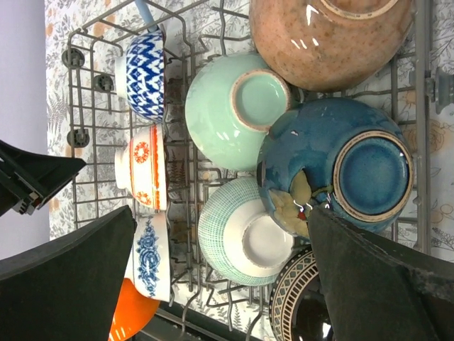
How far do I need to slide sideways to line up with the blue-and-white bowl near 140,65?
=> 9.2 cm left to line up with the blue-and-white bowl near 140,65.
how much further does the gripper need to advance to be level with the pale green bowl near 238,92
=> Estimated 13.7 cm.
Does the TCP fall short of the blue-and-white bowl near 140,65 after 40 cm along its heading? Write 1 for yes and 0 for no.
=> 0
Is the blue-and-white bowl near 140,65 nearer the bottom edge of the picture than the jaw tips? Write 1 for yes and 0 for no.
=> 0.
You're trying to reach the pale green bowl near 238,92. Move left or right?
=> For the pale green bowl near 238,92, it's right.
